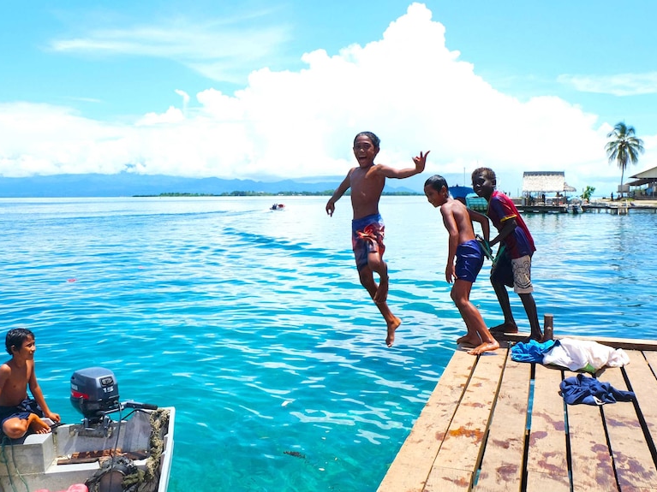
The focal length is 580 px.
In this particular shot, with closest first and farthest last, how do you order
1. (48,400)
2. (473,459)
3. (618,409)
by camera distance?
(473,459) → (618,409) → (48,400)

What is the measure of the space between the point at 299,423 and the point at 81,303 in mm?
11603

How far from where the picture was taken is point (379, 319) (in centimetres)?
1505

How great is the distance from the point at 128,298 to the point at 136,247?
687 inches

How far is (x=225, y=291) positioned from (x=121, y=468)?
14117 millimetres

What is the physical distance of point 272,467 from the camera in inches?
292

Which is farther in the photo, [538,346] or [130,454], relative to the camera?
[538,346]

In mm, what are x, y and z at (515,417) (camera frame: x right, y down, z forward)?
(1820, 1678, 5605)

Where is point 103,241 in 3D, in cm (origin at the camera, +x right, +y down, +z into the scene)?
(-1539, -29, 3948)

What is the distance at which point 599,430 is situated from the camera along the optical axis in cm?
521

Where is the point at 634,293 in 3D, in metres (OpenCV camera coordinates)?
(10.00, 1.54, 18.78)

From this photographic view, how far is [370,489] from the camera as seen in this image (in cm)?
680

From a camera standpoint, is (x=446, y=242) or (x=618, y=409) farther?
(x=446, y=242)

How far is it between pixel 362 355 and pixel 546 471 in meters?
7.26

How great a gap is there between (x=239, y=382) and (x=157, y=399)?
1.46 meters

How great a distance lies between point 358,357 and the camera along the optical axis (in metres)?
11.6

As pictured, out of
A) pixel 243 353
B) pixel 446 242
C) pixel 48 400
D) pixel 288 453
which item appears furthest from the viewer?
pixel 446 242

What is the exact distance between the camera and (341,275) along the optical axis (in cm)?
2340

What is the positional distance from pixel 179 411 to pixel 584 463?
6.58 meters

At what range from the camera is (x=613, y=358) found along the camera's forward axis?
7.18m

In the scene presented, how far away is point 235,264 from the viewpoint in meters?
27.0

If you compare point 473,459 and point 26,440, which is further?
point 26,440

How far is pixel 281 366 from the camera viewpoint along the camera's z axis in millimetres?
11280
